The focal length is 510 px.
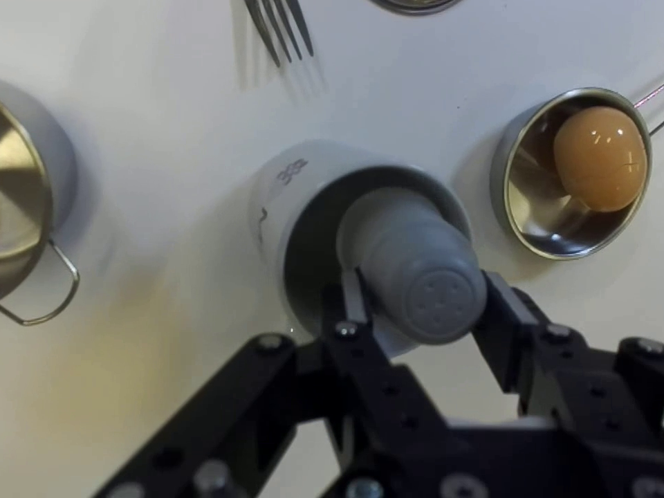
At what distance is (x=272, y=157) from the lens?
0.867 ft

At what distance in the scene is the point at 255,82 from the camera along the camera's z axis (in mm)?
253

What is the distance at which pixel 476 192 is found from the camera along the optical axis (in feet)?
0.978

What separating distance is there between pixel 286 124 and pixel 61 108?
0.106 meters

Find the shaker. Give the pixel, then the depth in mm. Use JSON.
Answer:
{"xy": [418, 259], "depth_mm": 143}

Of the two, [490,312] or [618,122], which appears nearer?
[490,312]

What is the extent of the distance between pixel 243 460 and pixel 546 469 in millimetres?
54

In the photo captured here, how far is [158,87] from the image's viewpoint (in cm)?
24.3

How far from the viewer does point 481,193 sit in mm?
299

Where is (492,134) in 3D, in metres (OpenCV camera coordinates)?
(0.092, -0.065, 0.291)

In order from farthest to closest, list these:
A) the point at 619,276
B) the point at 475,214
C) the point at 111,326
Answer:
1. the point at 619,276
2. the point at 475,214
3. the point at 111,326

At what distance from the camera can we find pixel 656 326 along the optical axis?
14.11 inches

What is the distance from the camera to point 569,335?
0.127 meters

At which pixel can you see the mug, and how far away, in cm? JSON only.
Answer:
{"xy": [287, 200], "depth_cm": 19.0}

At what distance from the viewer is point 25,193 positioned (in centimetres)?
23.9

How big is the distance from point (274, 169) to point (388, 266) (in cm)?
11.2

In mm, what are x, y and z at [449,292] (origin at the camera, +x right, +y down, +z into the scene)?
(33, 12, 143)

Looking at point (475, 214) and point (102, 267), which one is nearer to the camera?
point (102, 267)

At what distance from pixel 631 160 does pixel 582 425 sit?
0.231m
